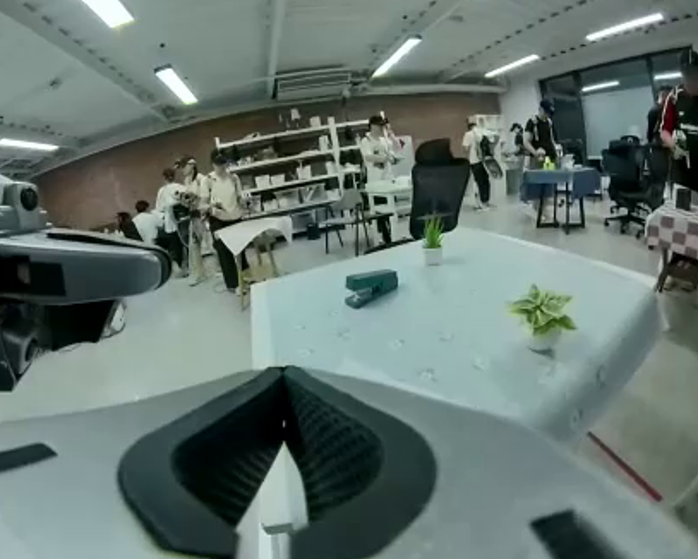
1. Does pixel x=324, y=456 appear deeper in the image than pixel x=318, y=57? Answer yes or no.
no
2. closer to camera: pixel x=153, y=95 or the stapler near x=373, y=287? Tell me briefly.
Closer: the stapler near x=373, y=287
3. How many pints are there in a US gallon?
There are eight pints in a US gallon.
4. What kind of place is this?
A large indoor workspace or lab
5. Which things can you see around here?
Stapler, two potted plants, tables, chairs, shelves, people, ceiling lights
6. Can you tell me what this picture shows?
A robot-mounted camera looks over a table with a pale cloth holding a stapler and two potted plants, while people stand around a large room behind it.
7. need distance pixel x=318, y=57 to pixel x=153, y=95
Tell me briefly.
Best guess: 9.1 ft.
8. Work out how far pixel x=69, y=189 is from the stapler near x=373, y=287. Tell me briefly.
roughly 20.3 ft
